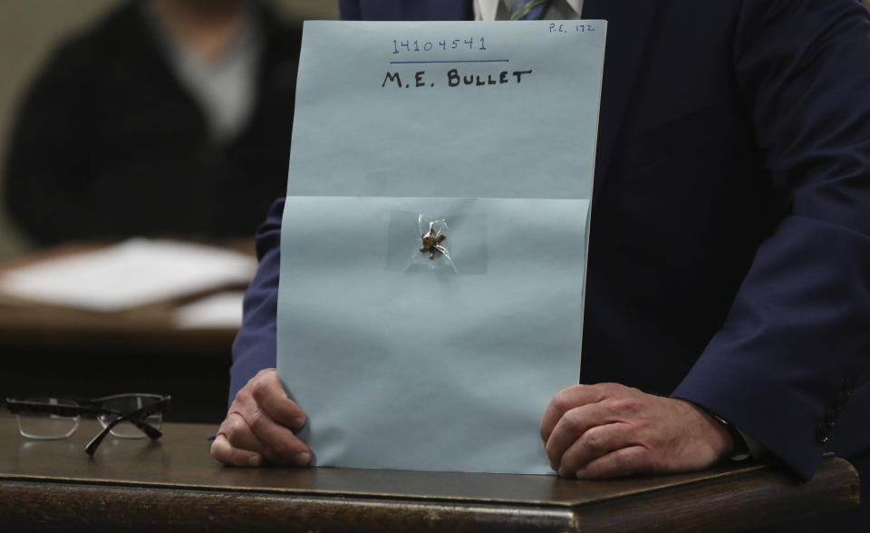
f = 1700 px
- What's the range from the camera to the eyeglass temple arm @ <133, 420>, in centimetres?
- Looks like 145 cm.
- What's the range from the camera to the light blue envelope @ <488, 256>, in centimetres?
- Looks like 127 cm.
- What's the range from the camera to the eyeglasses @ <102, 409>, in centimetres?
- Looks like 149 cm.
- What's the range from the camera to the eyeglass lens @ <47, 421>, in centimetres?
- Looks like 152 cm.
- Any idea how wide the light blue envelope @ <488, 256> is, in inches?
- Probably around 9 in.
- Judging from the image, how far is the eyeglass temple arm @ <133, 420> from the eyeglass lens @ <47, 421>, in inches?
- Somewhere around 4 in.
